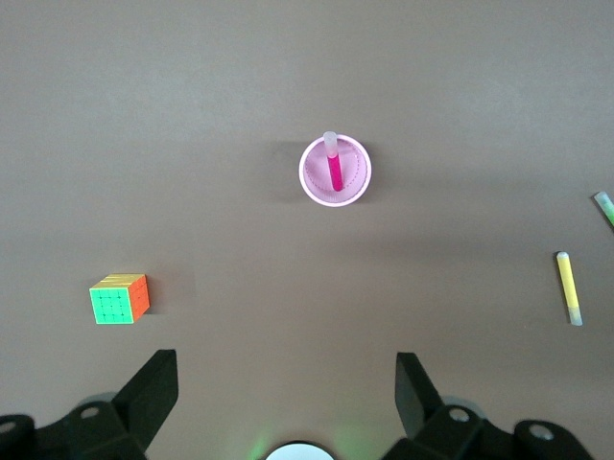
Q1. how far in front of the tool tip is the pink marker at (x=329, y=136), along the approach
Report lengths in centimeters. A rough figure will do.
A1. 29

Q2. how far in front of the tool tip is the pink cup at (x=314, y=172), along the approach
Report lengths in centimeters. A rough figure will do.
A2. 40

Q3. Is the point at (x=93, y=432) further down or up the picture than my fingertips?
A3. Down

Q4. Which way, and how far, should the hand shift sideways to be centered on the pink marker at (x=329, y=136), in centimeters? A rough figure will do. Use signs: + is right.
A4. 3

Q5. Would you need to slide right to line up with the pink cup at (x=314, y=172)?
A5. Yep

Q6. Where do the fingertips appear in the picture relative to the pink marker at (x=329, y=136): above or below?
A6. Below

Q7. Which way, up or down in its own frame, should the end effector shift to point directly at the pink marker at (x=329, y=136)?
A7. up

